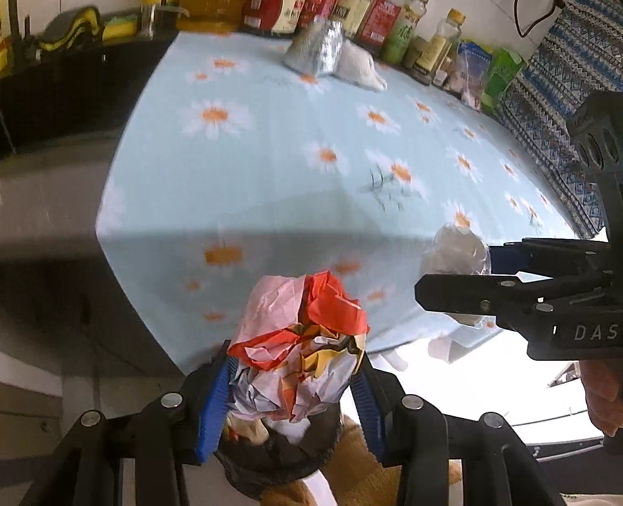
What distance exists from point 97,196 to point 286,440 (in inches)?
19.65

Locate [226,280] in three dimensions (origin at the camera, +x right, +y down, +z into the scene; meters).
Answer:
(-0.067, 0.021, 0.217)

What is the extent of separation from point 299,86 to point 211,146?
0.530 feet

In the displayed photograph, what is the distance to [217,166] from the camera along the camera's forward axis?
0.183m

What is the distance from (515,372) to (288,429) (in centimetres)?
162.2

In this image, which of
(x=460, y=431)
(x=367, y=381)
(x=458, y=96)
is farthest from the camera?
(x=458, y=96)

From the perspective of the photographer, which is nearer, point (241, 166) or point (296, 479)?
point (241, 166)

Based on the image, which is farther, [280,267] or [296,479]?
[296,479]

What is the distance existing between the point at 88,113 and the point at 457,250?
585mm

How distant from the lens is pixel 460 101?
1.792ft

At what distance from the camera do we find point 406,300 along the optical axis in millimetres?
352

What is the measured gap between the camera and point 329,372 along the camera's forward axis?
0.088 m

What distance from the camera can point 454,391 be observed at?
1.129m

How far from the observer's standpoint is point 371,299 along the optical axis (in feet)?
1.065

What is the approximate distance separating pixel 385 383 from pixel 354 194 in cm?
15.3

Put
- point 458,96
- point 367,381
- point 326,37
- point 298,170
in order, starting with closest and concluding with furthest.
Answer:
point 367,381
point 298,170
point 326,37
point 458,96

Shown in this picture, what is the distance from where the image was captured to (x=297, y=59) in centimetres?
29.9

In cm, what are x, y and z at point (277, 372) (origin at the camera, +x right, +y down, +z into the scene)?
(-1.1, 3.9, 8.6)

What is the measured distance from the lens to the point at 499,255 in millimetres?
157

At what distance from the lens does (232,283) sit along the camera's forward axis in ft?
0.732

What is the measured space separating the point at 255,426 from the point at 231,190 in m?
0.427

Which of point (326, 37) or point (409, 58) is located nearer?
point (326, 37)

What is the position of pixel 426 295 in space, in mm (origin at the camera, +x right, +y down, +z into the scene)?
(58, 20, 133)
